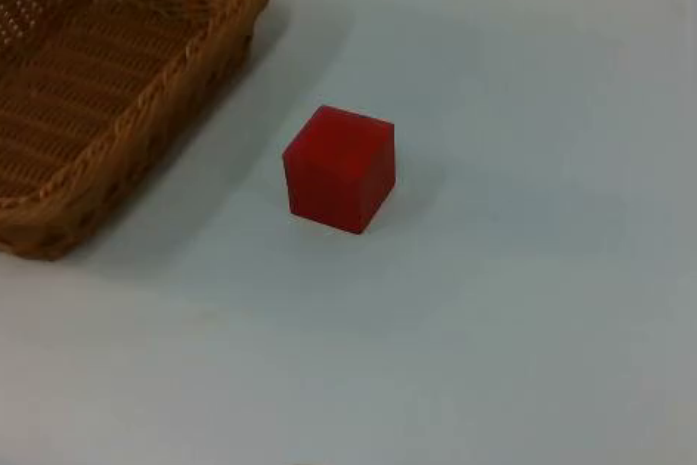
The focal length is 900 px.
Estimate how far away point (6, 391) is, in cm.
47.3
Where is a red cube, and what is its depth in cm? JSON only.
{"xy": [340, 166], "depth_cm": 50.4}
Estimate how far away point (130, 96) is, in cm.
61.1
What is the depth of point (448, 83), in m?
0.624
